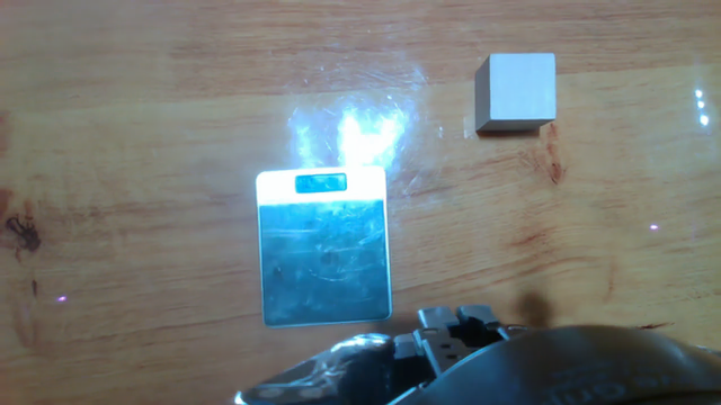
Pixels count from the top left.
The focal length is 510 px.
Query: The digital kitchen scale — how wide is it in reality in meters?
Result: Approximately 0.103 metres
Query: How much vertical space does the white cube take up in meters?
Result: Approximately 0.050 metres
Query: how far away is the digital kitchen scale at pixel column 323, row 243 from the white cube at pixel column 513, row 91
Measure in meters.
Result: Approximately 0.188 metres
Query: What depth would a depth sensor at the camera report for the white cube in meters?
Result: Approximately 0.381 metres
